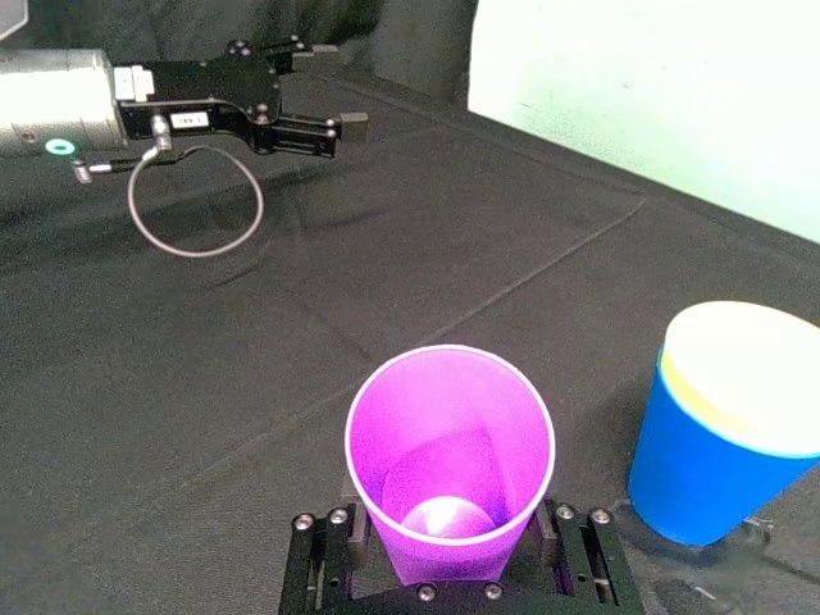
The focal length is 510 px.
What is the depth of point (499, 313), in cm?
34.0
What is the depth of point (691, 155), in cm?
70.7
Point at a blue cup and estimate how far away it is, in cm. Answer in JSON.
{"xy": [730, 432], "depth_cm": 16.4}
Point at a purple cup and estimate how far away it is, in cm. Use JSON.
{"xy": [451, 438], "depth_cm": 18.5}
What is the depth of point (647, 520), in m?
0.225
